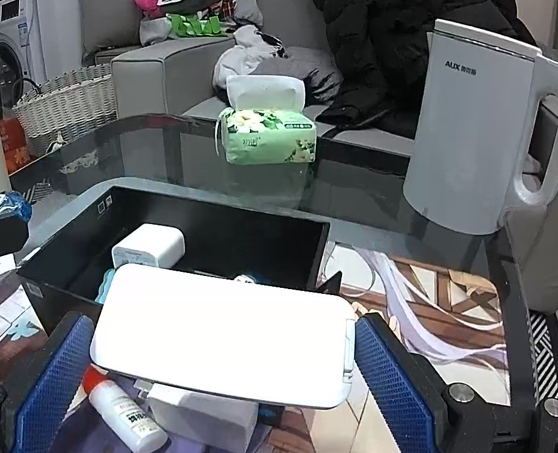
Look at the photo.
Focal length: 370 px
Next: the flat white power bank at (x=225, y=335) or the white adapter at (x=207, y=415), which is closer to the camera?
flat white power bank
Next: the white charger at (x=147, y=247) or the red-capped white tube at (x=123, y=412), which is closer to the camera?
red-capped white tube
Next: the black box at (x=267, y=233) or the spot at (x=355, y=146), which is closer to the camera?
black box at (x=267, y=233)
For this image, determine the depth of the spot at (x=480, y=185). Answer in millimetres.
363
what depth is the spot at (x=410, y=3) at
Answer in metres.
0.751
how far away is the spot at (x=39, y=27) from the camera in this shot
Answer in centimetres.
112.2
